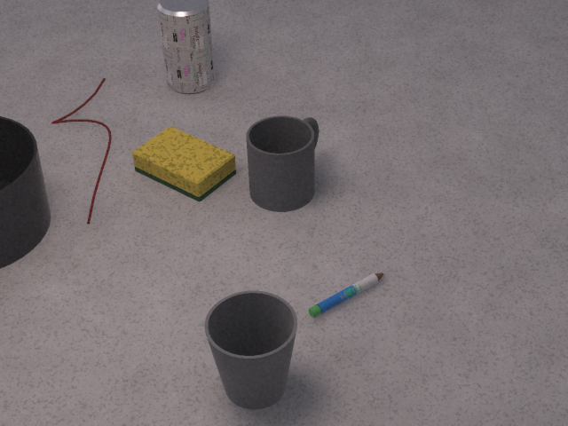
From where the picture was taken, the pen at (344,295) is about 95.8 centimeters away.
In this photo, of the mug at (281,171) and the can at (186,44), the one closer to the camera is the mug.
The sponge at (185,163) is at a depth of 110.3 centimeters.
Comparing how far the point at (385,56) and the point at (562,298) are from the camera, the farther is the point at (385,56).
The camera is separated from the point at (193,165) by 110.0 centimeters.
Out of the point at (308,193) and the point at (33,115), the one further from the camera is the point at (33,115).
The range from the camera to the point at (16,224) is 100.1 centimeters.
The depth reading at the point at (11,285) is 99.5 centimeters.
